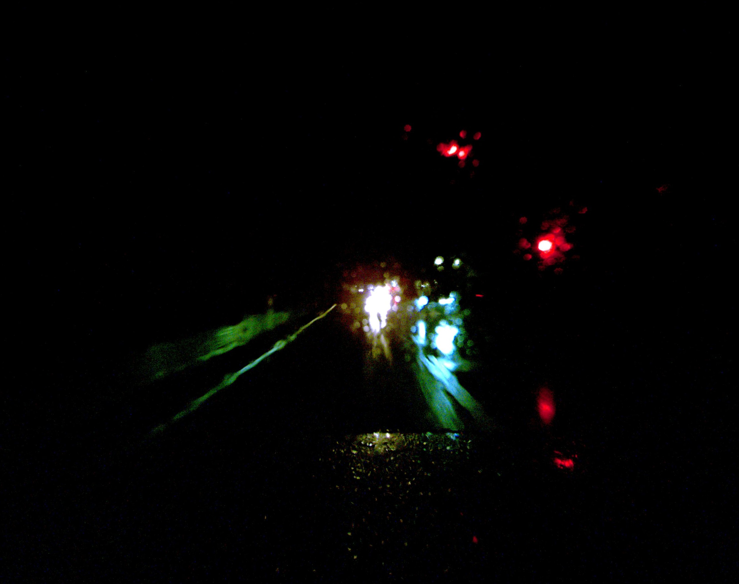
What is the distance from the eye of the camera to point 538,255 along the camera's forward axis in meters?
10.5

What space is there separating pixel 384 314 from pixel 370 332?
252 inches

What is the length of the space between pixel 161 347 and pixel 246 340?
2963mm

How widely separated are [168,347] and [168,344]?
7cm

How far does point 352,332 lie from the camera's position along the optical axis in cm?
1028

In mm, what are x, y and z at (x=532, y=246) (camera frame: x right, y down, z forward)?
(20557, -5747, 34469)

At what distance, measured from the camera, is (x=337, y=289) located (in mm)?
60962

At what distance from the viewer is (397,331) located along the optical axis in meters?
10.4

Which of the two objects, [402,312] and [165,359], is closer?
[165,359]

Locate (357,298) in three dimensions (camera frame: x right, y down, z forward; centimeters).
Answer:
(-167, 87, 3741)

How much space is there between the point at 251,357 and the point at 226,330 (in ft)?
2.79

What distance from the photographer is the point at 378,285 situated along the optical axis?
48.1 m

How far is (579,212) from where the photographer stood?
1015 cm

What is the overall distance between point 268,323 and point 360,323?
4.81 m

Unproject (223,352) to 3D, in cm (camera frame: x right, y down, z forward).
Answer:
(-324, 134, 609)

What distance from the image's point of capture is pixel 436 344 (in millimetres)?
8100

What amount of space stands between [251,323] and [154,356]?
3.66 m

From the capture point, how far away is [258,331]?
8073 millimetres

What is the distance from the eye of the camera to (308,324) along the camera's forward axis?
12101 mm
